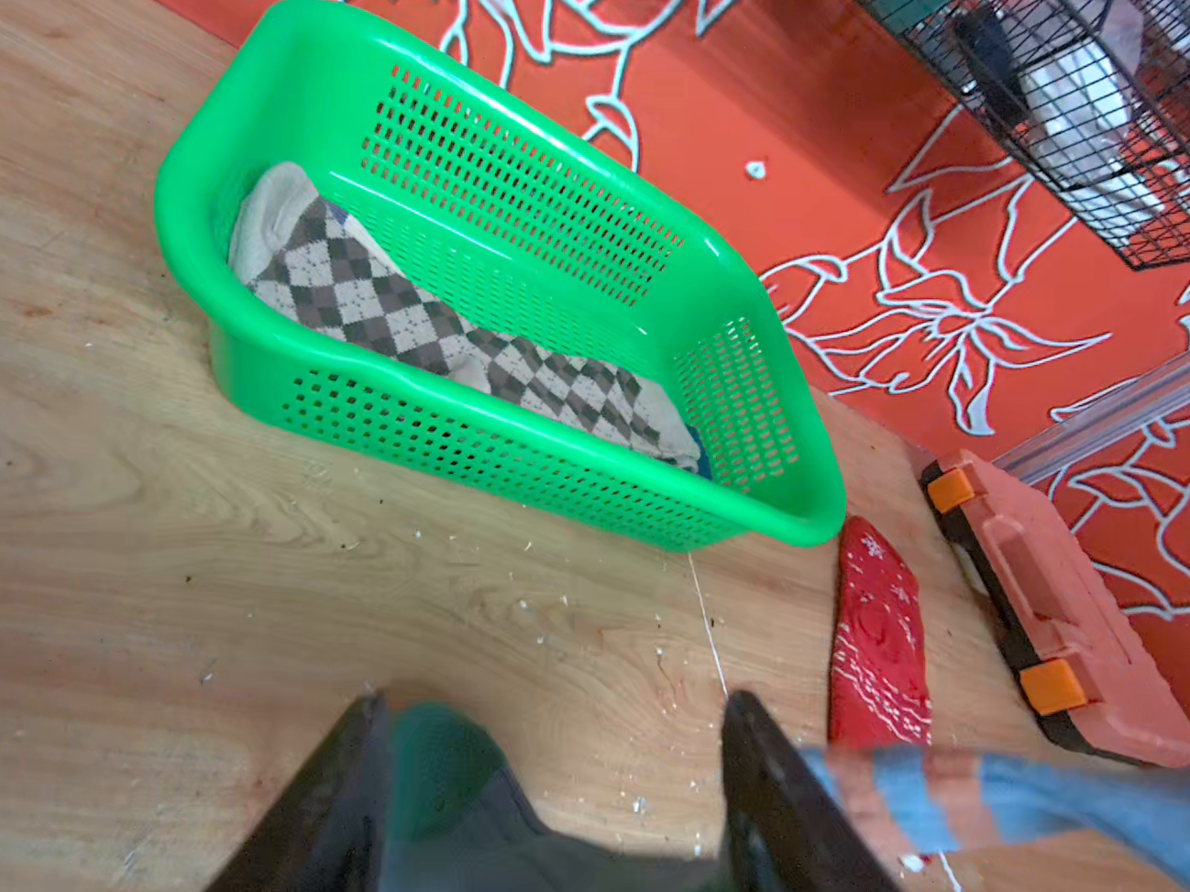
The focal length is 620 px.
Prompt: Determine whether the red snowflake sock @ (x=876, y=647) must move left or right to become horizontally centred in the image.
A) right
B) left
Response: B

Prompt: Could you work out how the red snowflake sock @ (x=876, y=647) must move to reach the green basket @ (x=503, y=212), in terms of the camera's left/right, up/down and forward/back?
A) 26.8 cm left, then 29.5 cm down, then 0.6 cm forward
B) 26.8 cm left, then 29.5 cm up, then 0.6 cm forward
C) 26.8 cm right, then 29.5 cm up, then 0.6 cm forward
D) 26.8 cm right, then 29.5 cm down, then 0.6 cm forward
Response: B

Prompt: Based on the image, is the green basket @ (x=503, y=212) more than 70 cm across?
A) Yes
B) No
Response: B

